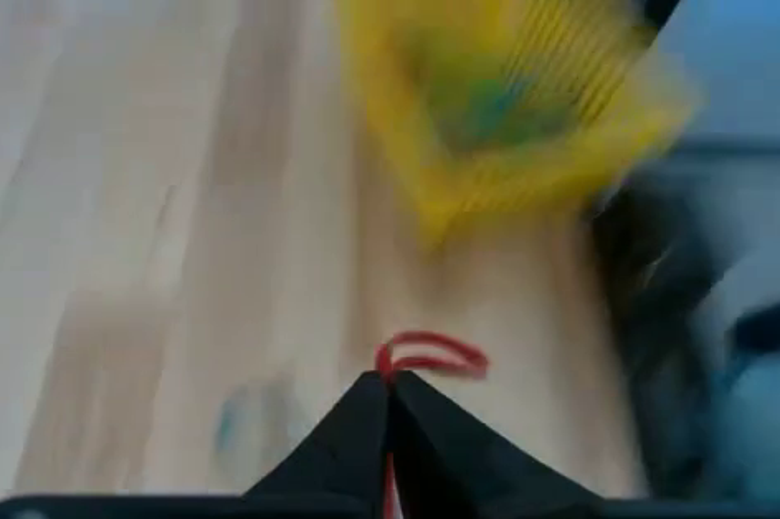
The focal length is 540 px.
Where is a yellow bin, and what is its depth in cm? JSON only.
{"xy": [532, 68], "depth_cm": 28.8}
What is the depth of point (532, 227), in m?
0.247
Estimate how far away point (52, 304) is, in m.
0.221
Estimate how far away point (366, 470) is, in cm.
6.6
